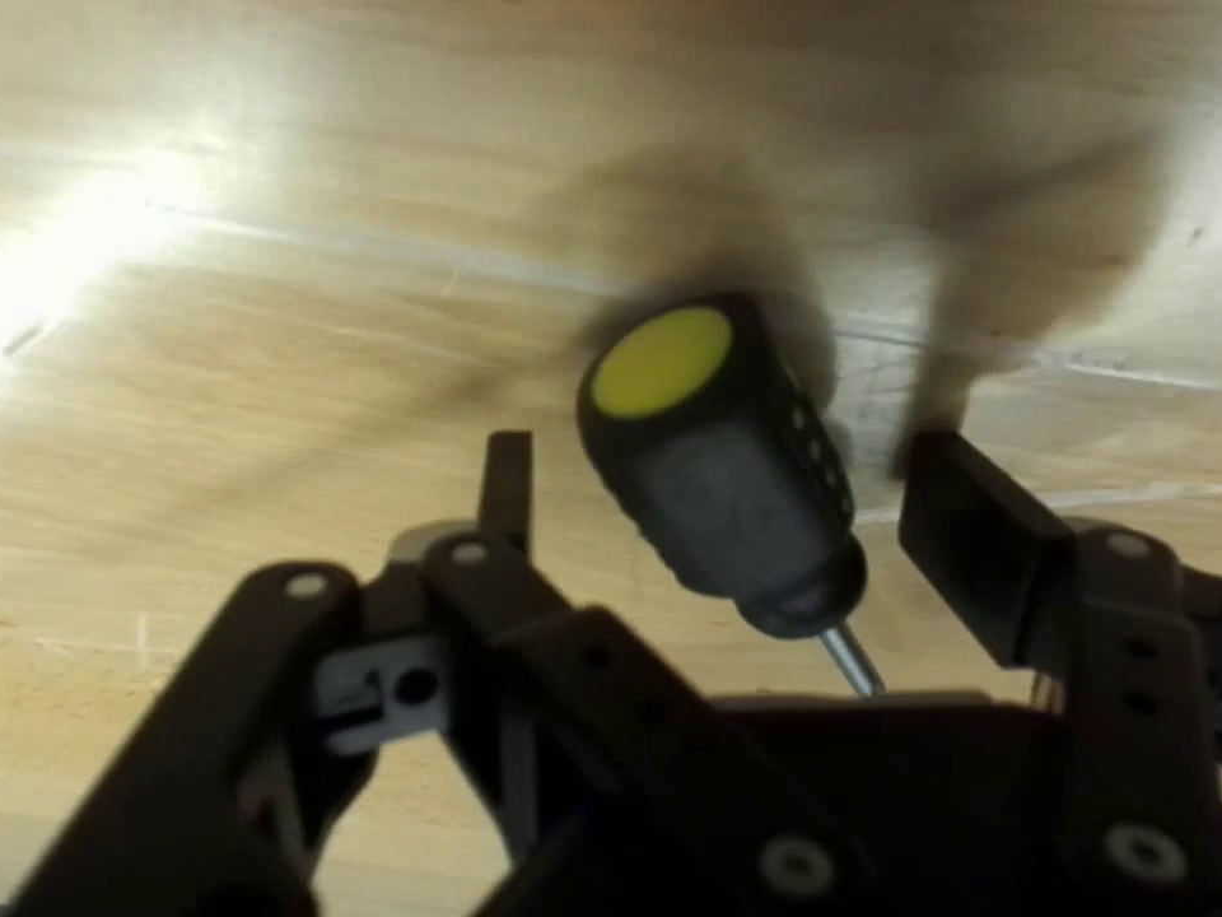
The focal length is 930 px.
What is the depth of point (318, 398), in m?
0.18
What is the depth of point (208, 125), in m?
0.14
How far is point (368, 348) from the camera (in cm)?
17.0
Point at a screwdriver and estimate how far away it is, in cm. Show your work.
Location: (710, 450)
Opposite edges: (664, 562), (840, 460)
Size in pixels = √((840 - 664)² + (562 - 460)²) = 203 px
Real size ≈ 3.3 cm
Distance from the camera = focal length · real size / size in pixels = 930 · 3.3 / 203 = 15.1 cm
